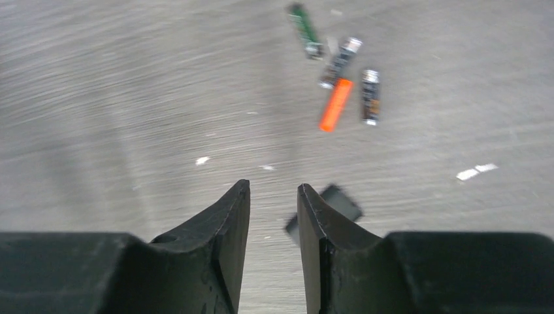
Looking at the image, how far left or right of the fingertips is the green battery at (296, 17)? right by 0.7 inches
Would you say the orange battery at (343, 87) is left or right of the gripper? right
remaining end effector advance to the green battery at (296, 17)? 5.4 inches
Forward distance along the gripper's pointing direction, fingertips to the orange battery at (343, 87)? 3.9 inches
